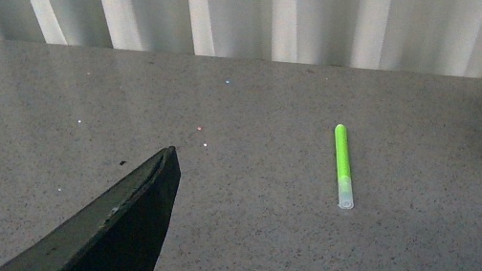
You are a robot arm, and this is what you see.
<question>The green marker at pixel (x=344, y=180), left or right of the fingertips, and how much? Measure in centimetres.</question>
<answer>4.9 centimetres to the right or so.</answer>
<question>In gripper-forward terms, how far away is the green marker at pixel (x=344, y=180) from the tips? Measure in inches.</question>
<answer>Still 9.7 inches.</answer>
